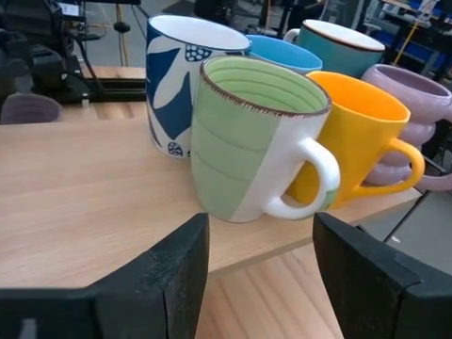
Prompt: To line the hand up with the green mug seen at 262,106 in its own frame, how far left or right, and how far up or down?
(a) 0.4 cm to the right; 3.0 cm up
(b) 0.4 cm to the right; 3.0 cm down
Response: (a)

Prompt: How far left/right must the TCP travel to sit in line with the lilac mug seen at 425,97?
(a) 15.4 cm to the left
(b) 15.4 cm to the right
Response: (b)

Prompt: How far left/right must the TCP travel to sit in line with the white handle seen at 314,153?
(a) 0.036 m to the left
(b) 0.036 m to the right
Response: (b)

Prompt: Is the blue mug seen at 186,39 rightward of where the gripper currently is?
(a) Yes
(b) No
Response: (b)

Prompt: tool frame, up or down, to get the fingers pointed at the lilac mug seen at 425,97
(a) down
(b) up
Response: (b)

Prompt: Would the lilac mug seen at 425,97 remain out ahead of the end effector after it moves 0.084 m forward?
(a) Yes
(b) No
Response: (a)

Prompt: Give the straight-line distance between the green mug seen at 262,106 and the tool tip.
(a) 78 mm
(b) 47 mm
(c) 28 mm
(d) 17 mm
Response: (a)

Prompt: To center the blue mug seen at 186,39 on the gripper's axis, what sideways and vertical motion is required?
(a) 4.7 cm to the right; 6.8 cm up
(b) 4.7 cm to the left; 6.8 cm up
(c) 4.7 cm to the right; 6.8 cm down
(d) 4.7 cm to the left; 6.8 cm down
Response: (b)

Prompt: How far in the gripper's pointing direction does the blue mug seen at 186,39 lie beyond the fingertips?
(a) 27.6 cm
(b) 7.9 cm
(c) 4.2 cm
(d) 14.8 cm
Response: (d)

